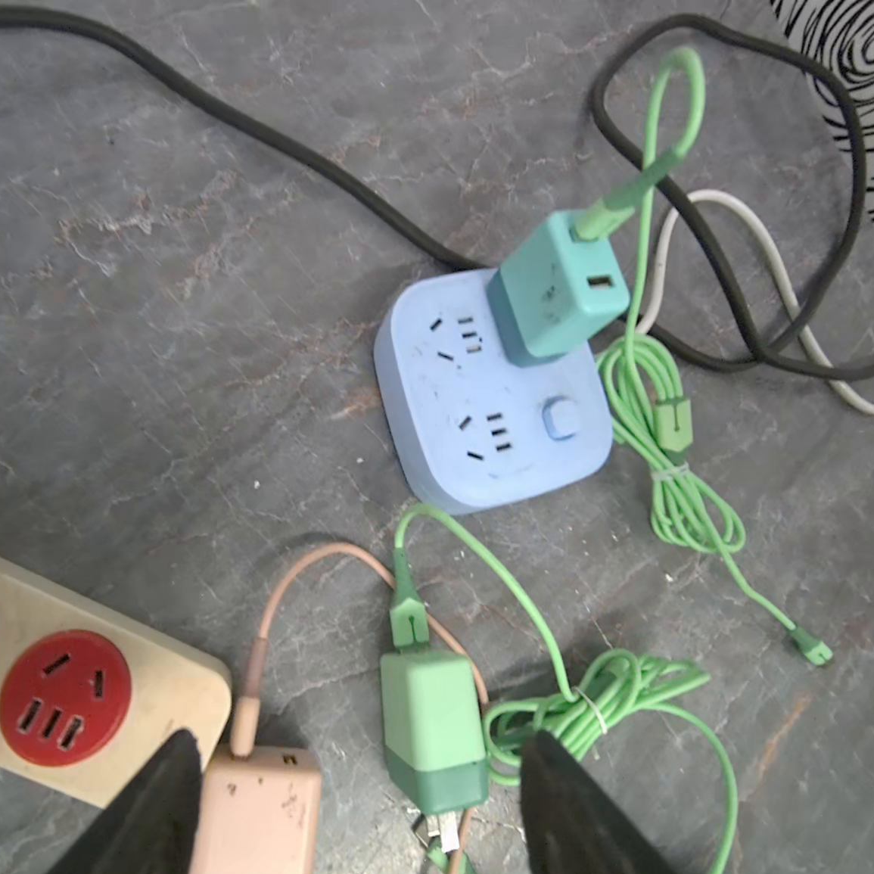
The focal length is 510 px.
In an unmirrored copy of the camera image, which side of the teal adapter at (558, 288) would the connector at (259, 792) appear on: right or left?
left
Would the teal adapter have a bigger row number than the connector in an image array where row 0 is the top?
no
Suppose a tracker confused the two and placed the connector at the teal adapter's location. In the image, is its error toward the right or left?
right
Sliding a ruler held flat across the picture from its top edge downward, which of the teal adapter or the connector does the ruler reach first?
the teal adapter
